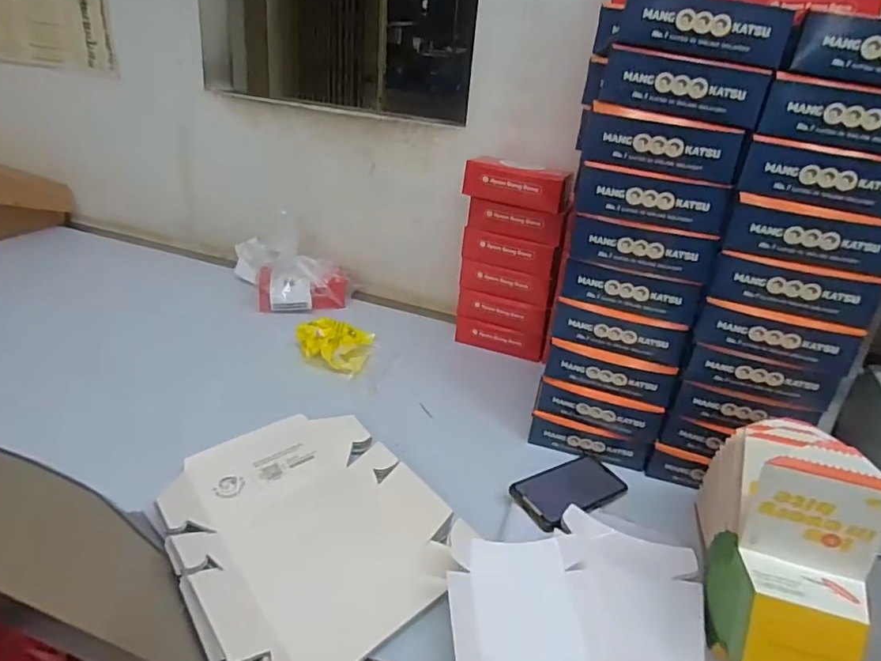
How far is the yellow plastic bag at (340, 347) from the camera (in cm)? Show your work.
Edges: (296, 327), (368, 359)
Physical size ≈ 14.2 cm
Size in the image = √((368 - 296)² + (359 - 327)²) = 79 px
Focal length ≈ 550 px
Depth = focal length × physical size / size in the image = 550 × 14.2 / 79 = 98.9 cm
